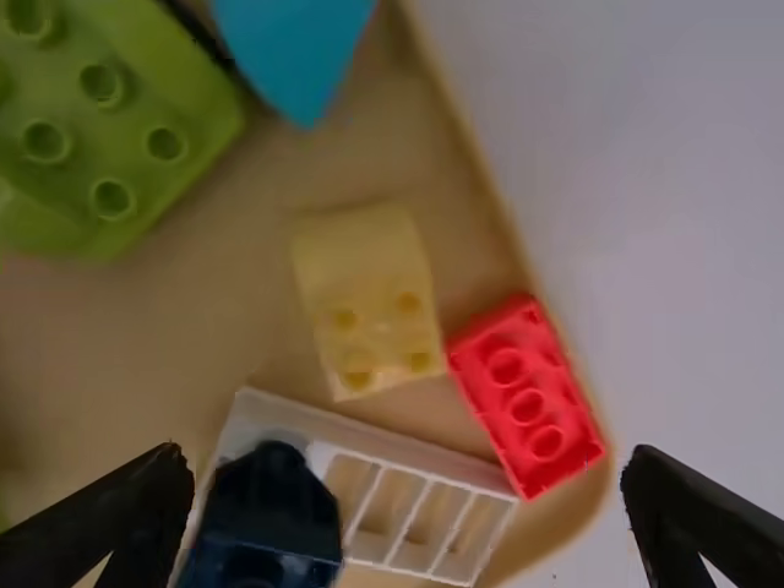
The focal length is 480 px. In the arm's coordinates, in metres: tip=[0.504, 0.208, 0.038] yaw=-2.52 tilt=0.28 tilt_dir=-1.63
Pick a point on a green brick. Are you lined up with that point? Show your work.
Green brick: pixel (104, 136)
Where the gripper would land: (378, 387)
Error right in the picture: about -0.059 m
Error up in the picture: about 0.067 m
Picture right, in the arm's axes = (cos(yaw), sin(yaw)) = (cos(-2.52), sin(-2.52)) = (-0.813, -0.582)
Picture up, in the arm's axes = (-sin(yaw), cos(yaw)) = (0.582, -0.813)
Move = error right * picture right + error up * picture up = -0.059 * (-0.813, -0.582) + 0.067 * (0.582, -0.813) = (0.087, -0.020) m
Target = tip + move = (0.504, 0.208) + (0.087, -0.020) = (0.591, 0.188) m
Distance to move = sqrt(0.087^2 + (-0.020)^2) = 0.089 m
Lined up (within 0.02 m)? 0.089 >= 0.02, so no
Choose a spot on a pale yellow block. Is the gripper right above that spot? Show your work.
Pale yellow block: pixel (369, 301)
Where the gripper would land: (378, 387)
Error right in the picture: about -0.002 m
Error up in the picture: about 0.023 m
Picture right, in the arm's axes = (cos(yaw), sin(yaw)) = (cos(-2.52), sin(-2.52)) = (-0.813, -0.582)
Picture up, in the arm's axes = (-sin(yaw), cos(yaw)) = (0.582, -0.813)
Move = error right * picture right + error up * picture up = -0.002 * (-0.813, -0.582) + 0.023 * (0.582, -0.813) = (0.015, -0.018) m
Target = tip + move = (0.504, 0.208) + (0.015, -0.018) = (0.519, 0.190) m
Distance to move = sqrt(0.015^2 + (-0.018)^2) = 0.023 m
Lined up (within 0.02 m)? 0.023 >= 0.02, so no
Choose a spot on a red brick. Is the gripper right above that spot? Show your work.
Red brick: pixel (527, 396)
Where the gripper would land: (378, 387)
Error right in the picture: about 0.051 m
Error up in the picture: about -0.013 m
Picture right, in the arm's axes = (cos(yaw), sin(yaw)) = (cos(-2.52), sin(-2.52)) = (-0.813, -0.582)
Picture up, in the arm's axes = (-sin(yaw), cos(yaw)) = (0.582, -0.813)
Move = error right * picture right + error up * picture up = 0.051 * (-0.813, -0.582) + (-0.013) * (0.582, -0.813) = (-0.049, -0.019) m
Target = tip + move = (0.504, 0.208) + (-0.049, -0.019) = (0.455, 0.189) m
Distance to move = sqrt((-0.049)^2 + (-0.019)^2) = 0.053 m
Lined up (within 0.02 m)? 0.053 >= 0.02, so no
